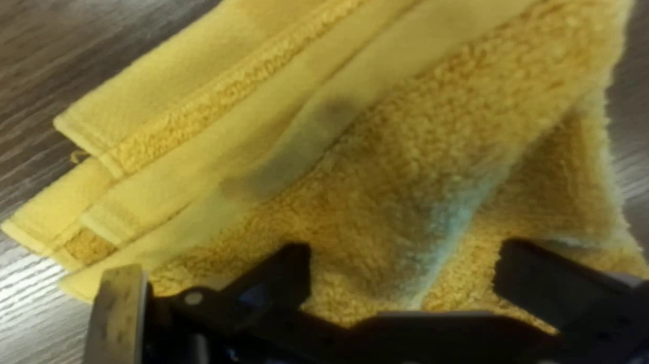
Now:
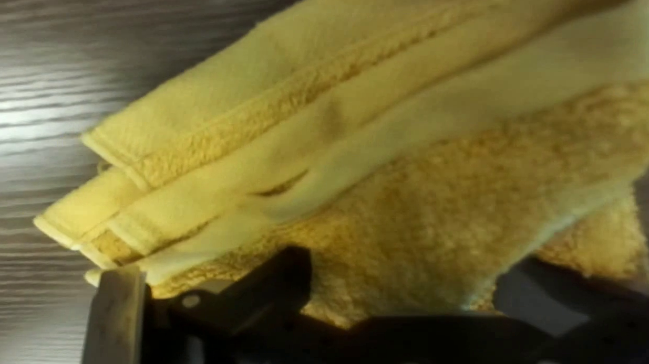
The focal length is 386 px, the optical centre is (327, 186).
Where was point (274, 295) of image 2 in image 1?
on the gripper
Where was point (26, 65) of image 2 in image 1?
out of view
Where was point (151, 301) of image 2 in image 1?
on the gripper
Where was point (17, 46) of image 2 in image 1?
out of view
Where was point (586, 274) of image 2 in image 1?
on the gripper
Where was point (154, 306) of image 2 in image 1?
on the gripper
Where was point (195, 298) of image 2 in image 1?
on the gripper
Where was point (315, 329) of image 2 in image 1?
on the gripper
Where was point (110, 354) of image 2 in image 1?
on the gripper
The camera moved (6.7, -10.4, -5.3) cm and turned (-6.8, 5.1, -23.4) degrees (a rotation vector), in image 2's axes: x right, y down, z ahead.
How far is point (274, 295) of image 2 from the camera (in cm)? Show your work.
Match in image 1: it moves with the camera, so can't triangulate
Estimated depth ≈ 9.3 cm
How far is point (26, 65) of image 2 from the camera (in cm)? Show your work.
Match in image 1: out of view, so can't triangulate
Estimated depth ≈ 12.5 cm
